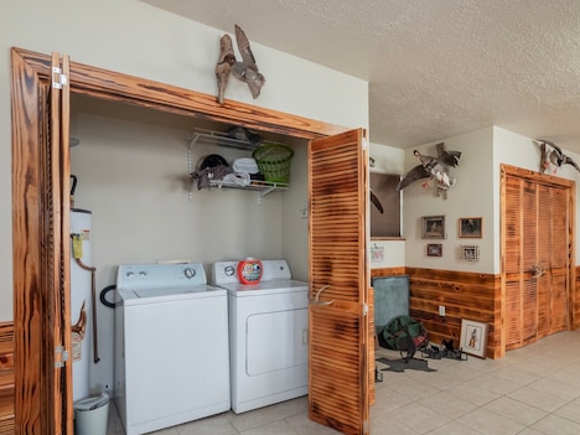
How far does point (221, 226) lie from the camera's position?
3.37 metres

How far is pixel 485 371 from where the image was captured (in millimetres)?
3253

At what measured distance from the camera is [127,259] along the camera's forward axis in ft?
9.70

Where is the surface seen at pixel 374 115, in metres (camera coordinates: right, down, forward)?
(0.86, -1.01, 3.51)

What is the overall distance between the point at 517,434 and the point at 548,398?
75cm

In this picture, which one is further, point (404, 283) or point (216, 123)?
point (404, 283)

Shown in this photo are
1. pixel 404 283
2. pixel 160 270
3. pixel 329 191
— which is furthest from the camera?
pixel 404 283

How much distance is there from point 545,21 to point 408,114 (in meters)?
1.55

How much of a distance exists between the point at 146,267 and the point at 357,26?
226 centimetres

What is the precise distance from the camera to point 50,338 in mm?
1617

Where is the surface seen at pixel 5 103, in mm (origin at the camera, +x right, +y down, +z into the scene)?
(-1228, -490, 1630)

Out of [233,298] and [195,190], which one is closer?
[233,298]

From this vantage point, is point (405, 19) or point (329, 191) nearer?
point (405, 19)

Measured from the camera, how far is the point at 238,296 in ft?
8.34

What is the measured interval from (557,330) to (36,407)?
5623mm

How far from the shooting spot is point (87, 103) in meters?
2.70

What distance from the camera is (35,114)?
65.6 inches

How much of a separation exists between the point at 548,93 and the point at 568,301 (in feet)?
11.0

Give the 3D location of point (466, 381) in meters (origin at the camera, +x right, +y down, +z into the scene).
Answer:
(1.60, 1.48, 3.03)

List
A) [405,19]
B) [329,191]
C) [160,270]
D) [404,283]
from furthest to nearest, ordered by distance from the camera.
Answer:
[404,283] → [160,270] → [329,191] → [405,19]

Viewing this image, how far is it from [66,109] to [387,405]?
273 centimetres

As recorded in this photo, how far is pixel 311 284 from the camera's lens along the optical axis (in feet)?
8.21

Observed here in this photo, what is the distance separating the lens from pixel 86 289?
263 cm
